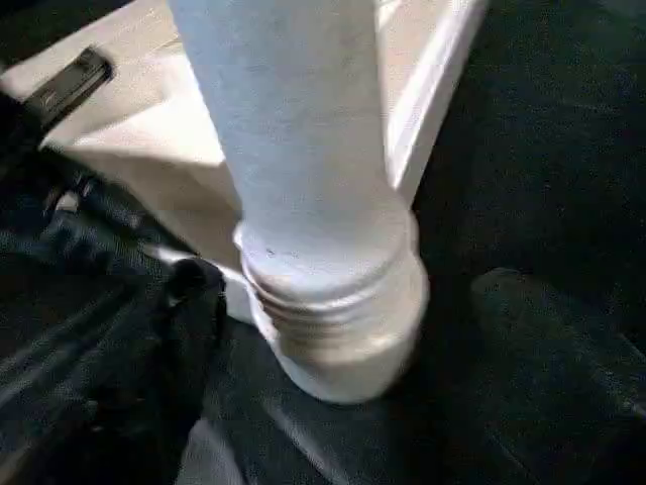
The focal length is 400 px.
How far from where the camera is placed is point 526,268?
0.545 ft

